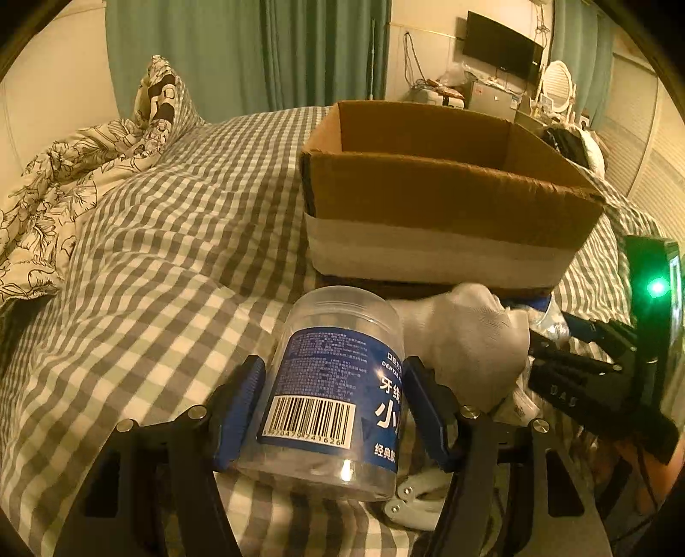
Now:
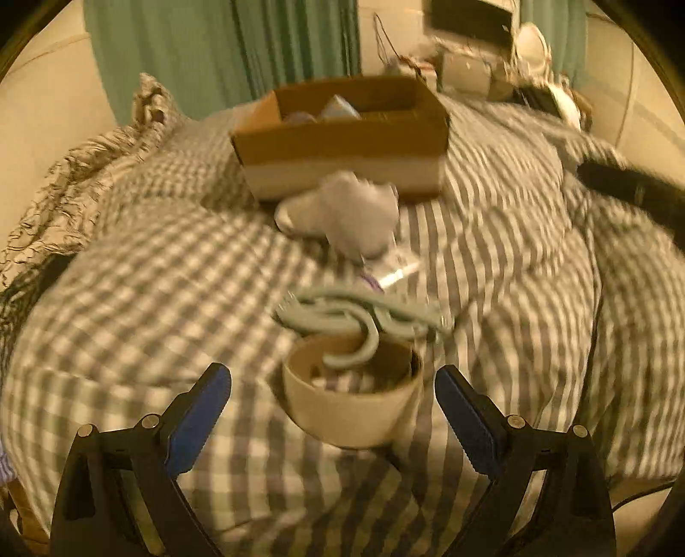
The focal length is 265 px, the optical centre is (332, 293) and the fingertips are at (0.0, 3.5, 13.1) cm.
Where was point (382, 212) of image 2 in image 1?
[520, 358]
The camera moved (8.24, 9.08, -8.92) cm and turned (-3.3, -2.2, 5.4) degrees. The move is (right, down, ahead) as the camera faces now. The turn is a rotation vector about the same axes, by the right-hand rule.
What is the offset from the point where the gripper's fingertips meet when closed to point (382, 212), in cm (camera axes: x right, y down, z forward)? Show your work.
Match in image 1: (520, 358)
Lens distortion: too large to triangulate
Depth by eye ≈ 21.6 cm
Right of the camera ≈ 4.3 cm
Down from the camera ≈ -6.9 cm
From the fingertips = (right, down, depth) − fingertips = (4.3, -6.9, 21.6) − (0.0, 3.5, 13.1) = (4.3, -10.4, 8.5) cm
Is that point where the fingertips would close? no
